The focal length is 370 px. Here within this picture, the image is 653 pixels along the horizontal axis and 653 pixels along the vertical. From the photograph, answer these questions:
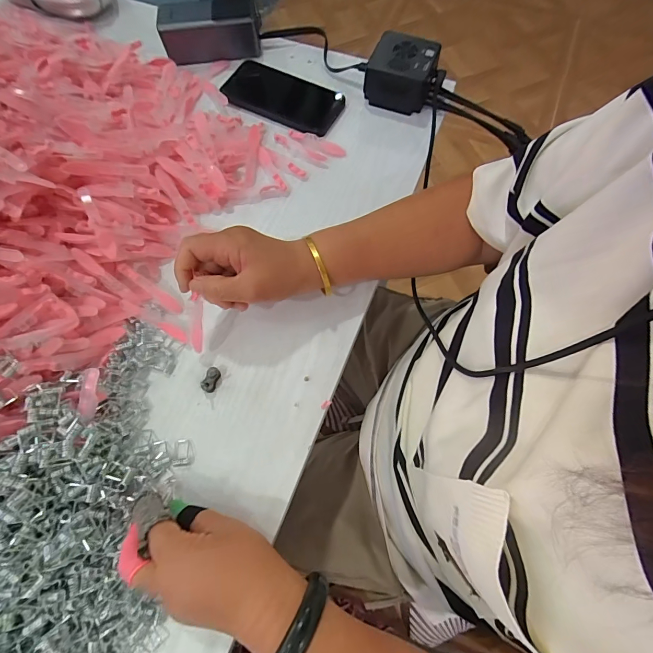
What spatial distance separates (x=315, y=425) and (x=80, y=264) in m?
0.284

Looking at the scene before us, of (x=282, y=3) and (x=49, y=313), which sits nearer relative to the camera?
(x=49, y=313)

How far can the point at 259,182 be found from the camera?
1.444 ft

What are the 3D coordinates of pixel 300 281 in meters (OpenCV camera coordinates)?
(-0.023, -0.041, 0.332)

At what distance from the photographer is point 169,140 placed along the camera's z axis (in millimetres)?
417

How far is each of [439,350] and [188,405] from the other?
24.9 centimetres

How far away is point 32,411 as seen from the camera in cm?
30.5

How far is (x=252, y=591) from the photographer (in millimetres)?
253

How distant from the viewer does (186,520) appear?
29.3 cm

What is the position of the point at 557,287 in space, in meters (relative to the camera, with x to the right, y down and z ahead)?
(0.152, -0.026, 0.243)

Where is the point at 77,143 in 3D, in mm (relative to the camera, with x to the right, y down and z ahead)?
(-253, -185, 374)

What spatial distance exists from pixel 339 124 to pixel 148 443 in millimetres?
437

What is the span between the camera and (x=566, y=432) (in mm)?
189

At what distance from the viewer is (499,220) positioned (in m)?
0.323

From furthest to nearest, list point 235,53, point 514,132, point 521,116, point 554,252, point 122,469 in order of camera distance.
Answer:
1. point 521,116
2. point 235,53
3. point 514,132
4. point 122,469
5. point 554,252

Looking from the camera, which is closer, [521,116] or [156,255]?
[156,255]

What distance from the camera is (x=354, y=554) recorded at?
431 mm

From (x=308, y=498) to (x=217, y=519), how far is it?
0.207 meters

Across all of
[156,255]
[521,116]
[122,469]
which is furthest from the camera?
[521,116]

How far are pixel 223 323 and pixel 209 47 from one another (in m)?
0.406

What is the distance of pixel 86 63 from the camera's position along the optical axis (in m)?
0.469

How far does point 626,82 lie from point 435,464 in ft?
7.803

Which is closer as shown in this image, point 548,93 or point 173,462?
point 173,462
